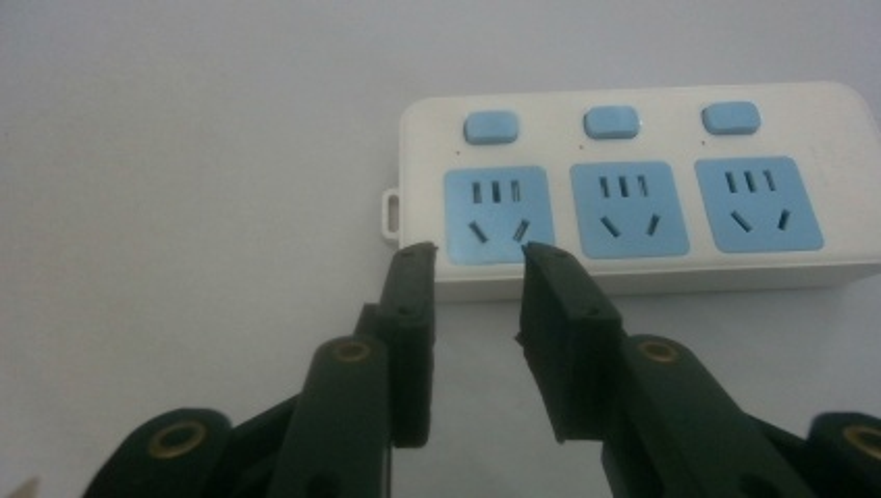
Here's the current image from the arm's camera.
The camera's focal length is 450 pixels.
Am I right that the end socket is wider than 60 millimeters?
No.
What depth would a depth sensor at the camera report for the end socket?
Around 148 millimeters.
